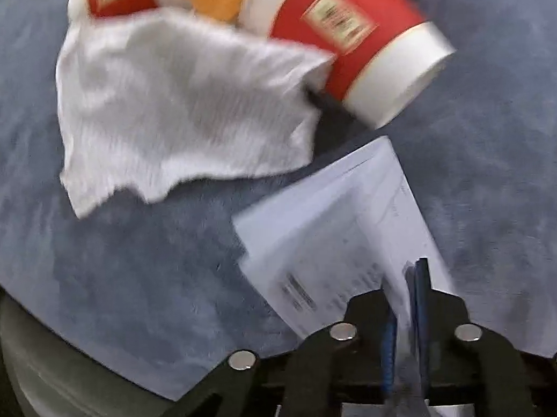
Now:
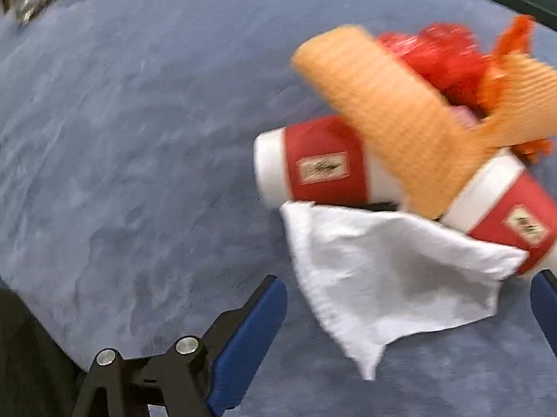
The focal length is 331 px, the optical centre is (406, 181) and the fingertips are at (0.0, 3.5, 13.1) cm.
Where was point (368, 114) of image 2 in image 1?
out of view
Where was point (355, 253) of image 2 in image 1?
[124, 71]
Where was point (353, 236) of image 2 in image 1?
[120, 50]
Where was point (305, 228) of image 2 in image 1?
[72, 45]
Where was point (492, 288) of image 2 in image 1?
[301, 120]
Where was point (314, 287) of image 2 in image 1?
[79, 115]
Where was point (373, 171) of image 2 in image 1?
out of view
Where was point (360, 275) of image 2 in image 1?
[132, 99]
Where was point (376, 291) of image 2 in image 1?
[157, 121]
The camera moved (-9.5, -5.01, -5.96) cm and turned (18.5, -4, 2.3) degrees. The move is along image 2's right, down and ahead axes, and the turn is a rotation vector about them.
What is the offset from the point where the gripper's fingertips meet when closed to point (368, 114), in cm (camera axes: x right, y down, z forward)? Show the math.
Same point in image 1: out of view, so can't triangulate
Depth by eye ≈ 17.6 cm
Right of the camera = (x − centre x) × depth / focal length = (368 − 406) × 17.6 / 331 = -2.0 cm
Down from the camera = (y − centre y) × depth / focal length = (114 − 181) × 17.6 / 331 = -3.6 cm
Offset = (right, down, depth) − fingertips = (-2.0, -3.6, 17.6) − (0.0, 3.5, 13.1) = (-2.0, -7.1, 4.5) cm
Would the fingertips close on that exact spot? no
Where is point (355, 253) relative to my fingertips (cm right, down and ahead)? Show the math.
Same point in image 1: (124, 71)
Lens distortion: too large to triangulate
Depth by eye ≈ 18.0 cm
Right of the camera = (x − centre x) × depth / focal length = (355 − 406) × 18.0 / 331 = -2.8 cm
Down from the camera = (y − centre y) × depth / focal length = (253 − 181) × 18.0 / 331 = 3.9 cm
Offset = (right, down, depth) − fingertips = (-2.8, 3.9, 18.0) − (0.0, 3.5, 13.1) = (-2.8, 0.4, 4.9) cm
Would the fingertips close on that exact spot? no
